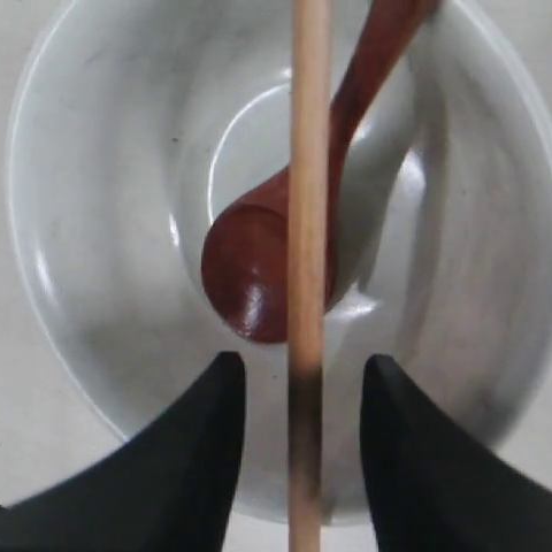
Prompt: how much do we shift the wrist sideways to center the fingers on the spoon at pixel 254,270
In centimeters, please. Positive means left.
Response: +1.0

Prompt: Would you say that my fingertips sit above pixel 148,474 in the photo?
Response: Yep

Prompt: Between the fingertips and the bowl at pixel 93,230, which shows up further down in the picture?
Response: The fingertips

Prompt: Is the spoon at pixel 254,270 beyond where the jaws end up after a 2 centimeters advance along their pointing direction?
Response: Yep

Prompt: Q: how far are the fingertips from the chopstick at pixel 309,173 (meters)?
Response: 0.053

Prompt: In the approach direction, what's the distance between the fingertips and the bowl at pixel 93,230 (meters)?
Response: 0.048

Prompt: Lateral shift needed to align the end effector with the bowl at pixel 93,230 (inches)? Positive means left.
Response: +2.1

